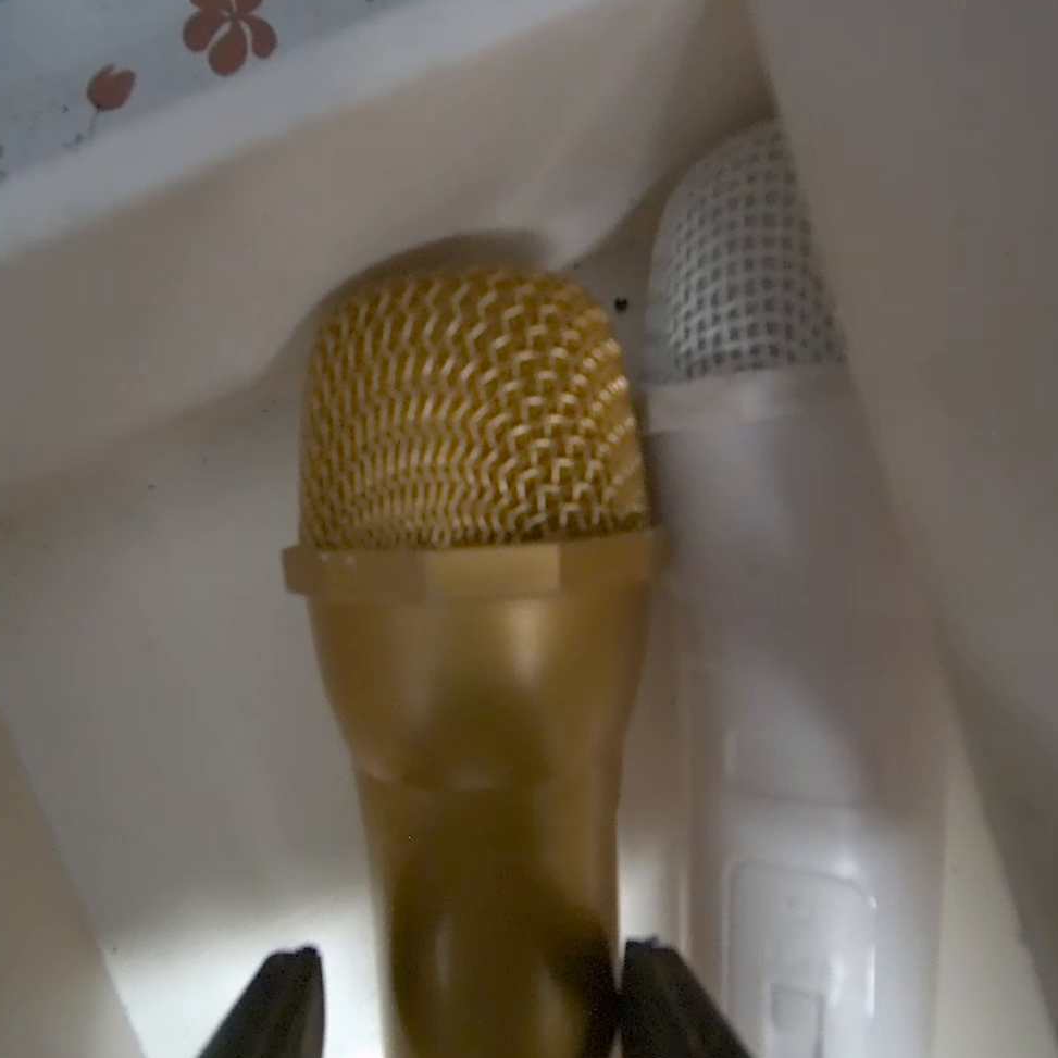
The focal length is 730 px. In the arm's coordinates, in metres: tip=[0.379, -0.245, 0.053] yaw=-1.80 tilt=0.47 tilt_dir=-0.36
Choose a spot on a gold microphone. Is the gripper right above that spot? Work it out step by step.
Gold microphone: at (469, 432)
Where the gripper would land: (461, 987)
Error right in the picture ≈ 0.001 m
Error up in the picture ≈ 0.065 m
Picture right, in the arm's axes = (cos(yaw), sin(yaw)) = (cos(-1.80), sin(-1.80)) = (-0.227, -0.974)
Picture up, in the arm's axes = (-sin(yaw), cos(yaw)) = (0.974, -0.227)
Move = error right × picture right + error up × picture up = 0.001 × (-0.227, -0.974) + 0.065 × (0.974, -0.227) = (0.063, -0.016) m
Goal = tip + move = (0.379, -0.245) + (0.063, -0.016) = (0.442, -0.261) m
Length of the move = √(0.063² + (-0.016)²) = 0.065 m
Lined up (within 0.02 m)? 0.065 ≥ 0.02, so no
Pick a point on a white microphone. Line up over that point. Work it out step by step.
White microphone: at (739, 262)
Where the gripper would land: (461, 987)
Error right in the picture ≈ 0.031 m
Error up in the picture ≈ 0.082 m
Picture right, in the arm's axes = (cos(yaw), sin(yaw)) = (cos(-1.80), sin(-1.80)) = (-0.227, -0.974)
Picture up, in the arm's axes = (-sin(yaw), cos(yaw)) = (0.974, -0.227)
Move = error right × picture right + error up × picture up = 0.031 × (-0.227, -0.974) + 0.082 × (0.974, -0.227) = (0.073, -0.049) m
Goal = tip + move = (0.379, -0.245) + (0.073, -0.049) = (0.452, -0.294) m
Length of the move = √(0.073² + (-0.049)²) = 0.088 m
Lined up already (within 0.02 m)? 0.088 ≥ 0.02, so no
